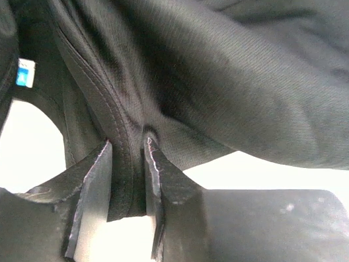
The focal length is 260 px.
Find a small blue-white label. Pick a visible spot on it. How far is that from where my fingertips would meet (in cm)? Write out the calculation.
Where the fingertips would meet: at (128, 144), depth ≈ 14.9 cm
Small blue-white label: at (26, 72), depth ≈ 16.8 cm
Ahead = object depth - fingertip depth = 16.8 - 14.9 = 1.9 cm
Right of the fingertips ≈ -6.8 cm
Down from the fingertips ≈ -4.5 cm
Straight-line distance = sqrt(ahead^2 + right^2 + down^2) = sqrt(1.9^2 + (-6.8)^2 + (-4.5)^2) = 8.4 cm
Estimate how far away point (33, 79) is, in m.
0.170
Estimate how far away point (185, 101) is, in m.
0.155
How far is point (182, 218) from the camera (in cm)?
4.6
